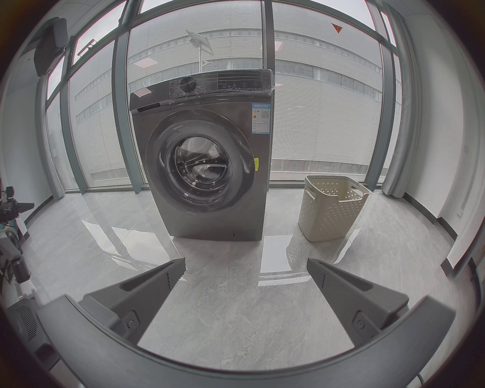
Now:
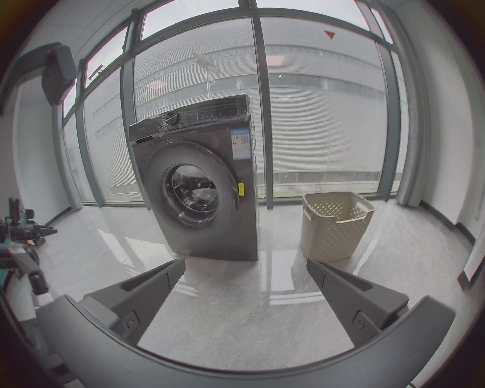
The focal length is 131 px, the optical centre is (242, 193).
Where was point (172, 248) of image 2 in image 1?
[170, 232]
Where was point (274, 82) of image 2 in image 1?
[279, 66]
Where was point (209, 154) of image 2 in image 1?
[226, 125]
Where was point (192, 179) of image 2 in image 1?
[200, 154]
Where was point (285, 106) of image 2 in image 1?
[287, 92]
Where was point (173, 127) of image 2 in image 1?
[188, 94]
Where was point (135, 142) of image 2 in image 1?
[136, 110]
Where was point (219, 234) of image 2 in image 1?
[226, 213]
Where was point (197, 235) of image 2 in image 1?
[201, 214]
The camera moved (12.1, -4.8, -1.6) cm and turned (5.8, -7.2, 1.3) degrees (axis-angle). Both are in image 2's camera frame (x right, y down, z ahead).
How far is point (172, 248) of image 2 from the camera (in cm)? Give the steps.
Match in image 1: (170, 232)
Lens distortion: too large to triangulate
Depth by eye ≈ 79.3 cm
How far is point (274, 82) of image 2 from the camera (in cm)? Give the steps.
Match in image 1: (279, 66)
Lens distortion: too large to triangulate
Depth by eye ≈ 88.3 cm
